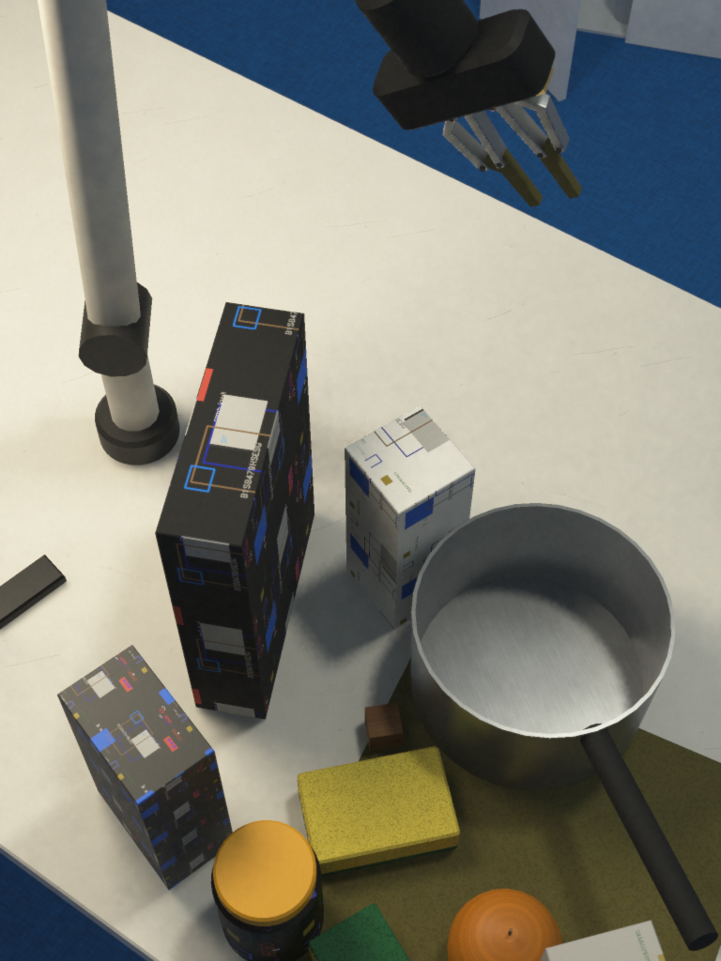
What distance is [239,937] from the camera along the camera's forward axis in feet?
3.33

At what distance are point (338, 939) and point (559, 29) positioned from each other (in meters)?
1.79

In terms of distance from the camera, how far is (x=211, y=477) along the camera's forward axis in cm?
97.1

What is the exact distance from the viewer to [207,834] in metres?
1.07

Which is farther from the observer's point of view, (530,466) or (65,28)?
(530,466)

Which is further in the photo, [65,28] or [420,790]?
[420,790]

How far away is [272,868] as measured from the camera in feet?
3.26

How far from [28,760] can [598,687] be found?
46.5 cm

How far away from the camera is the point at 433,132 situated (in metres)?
2.50

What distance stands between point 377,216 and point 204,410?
54.0 centimetres

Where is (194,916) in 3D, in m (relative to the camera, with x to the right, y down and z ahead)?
(-0.125, 0.329, 1.092)

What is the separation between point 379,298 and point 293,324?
0.39 metres

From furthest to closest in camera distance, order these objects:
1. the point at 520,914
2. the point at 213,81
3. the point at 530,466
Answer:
the point at 213,81 > the point at 530,466 > the point at 520,914

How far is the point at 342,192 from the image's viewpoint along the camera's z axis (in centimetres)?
149.4

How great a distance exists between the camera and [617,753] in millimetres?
1037

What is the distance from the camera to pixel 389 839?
108.7 centimetres

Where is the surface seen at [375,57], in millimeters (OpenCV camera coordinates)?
(28, -761, 2602)
